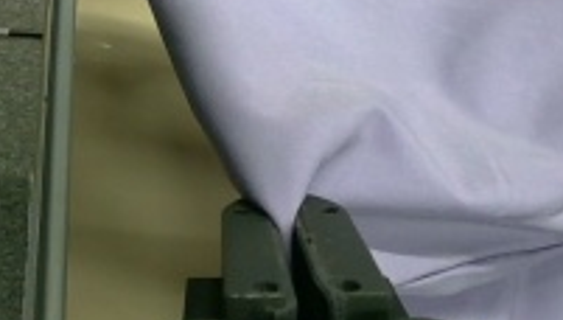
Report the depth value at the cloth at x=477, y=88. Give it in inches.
7.3 inches

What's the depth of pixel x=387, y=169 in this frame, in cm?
15.1 centimeters

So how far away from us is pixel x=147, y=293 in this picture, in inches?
8.8 inches

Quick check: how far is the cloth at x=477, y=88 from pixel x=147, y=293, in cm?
13.5 centimeters

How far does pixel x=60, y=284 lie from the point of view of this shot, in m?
0.125 meters

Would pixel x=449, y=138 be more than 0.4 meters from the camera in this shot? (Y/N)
N

